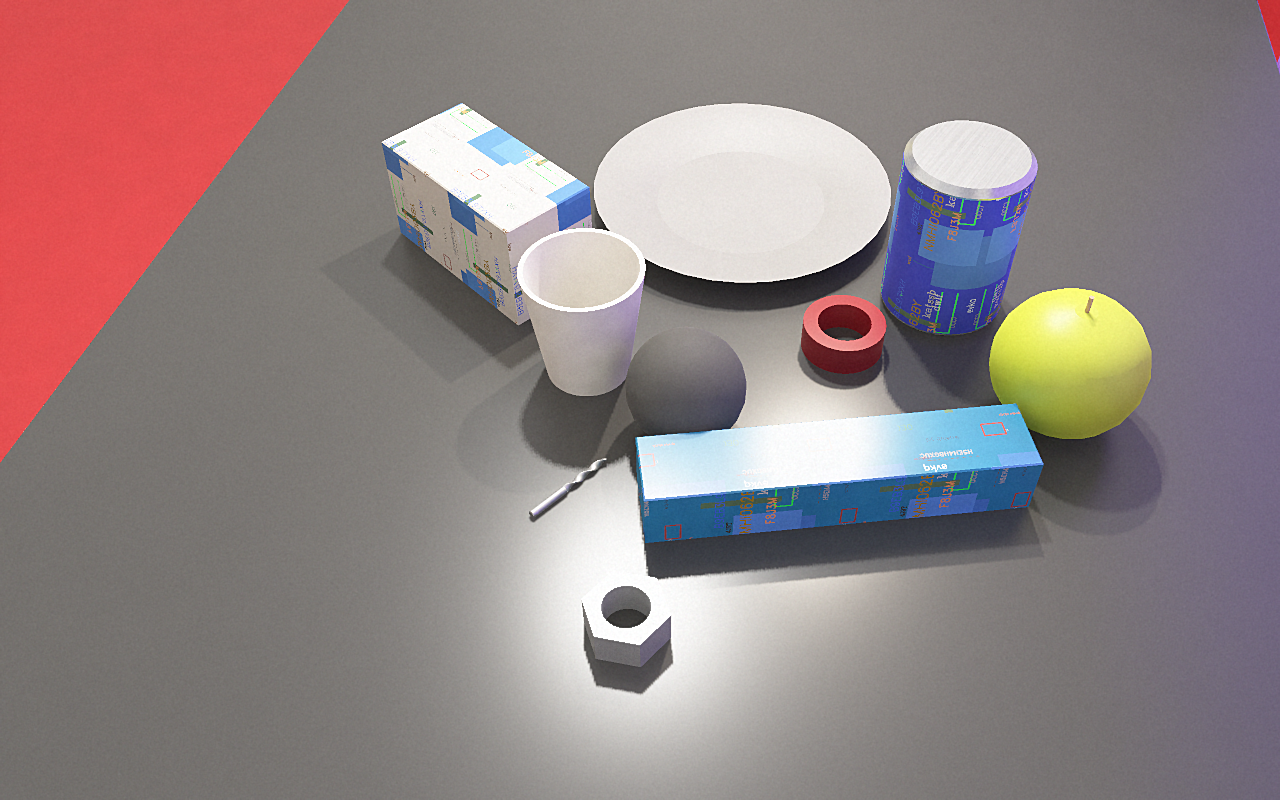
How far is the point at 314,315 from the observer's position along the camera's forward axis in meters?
0.740

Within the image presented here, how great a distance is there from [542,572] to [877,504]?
17.7 centimetres

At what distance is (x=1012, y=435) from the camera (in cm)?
61.0

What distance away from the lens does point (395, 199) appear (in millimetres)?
772

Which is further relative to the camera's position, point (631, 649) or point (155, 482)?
point (155, 482)

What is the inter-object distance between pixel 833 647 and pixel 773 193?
14.10 inches

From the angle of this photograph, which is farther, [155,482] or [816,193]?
[816,193]

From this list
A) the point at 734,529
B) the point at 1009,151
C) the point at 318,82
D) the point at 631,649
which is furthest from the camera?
the point at 318,82

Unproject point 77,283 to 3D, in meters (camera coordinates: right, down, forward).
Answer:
(-0.912, -0.189, 1.894)

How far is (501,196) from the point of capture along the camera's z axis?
0.698 m

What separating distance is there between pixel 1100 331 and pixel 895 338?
136 mm

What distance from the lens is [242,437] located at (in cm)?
66.9

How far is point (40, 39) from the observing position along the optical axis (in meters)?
2.434

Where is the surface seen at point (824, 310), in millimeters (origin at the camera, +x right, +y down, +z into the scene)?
(112, -54, 706)

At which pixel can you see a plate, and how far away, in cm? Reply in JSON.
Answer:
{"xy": [742, 192], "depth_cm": 81.2}

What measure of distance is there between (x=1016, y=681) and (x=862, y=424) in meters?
0.149

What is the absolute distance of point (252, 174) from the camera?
845mm

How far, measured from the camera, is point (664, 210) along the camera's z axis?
79.9cm
